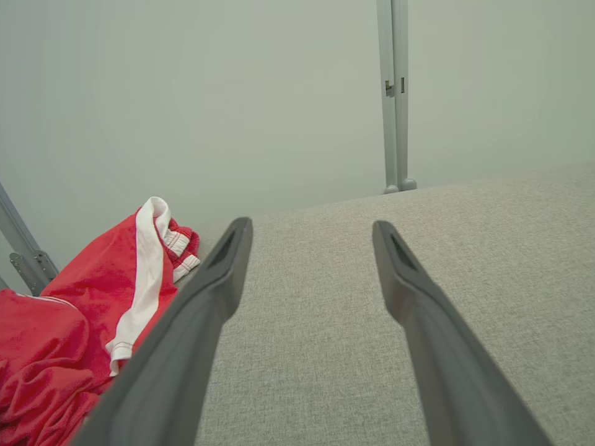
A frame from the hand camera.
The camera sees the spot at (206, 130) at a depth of 684 millimetres.
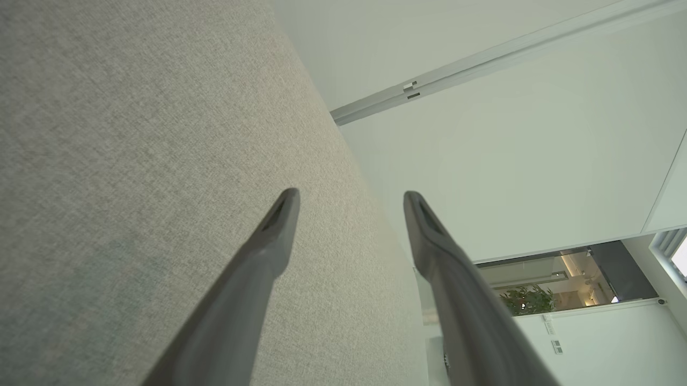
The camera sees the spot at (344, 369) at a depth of 255 millimetres.
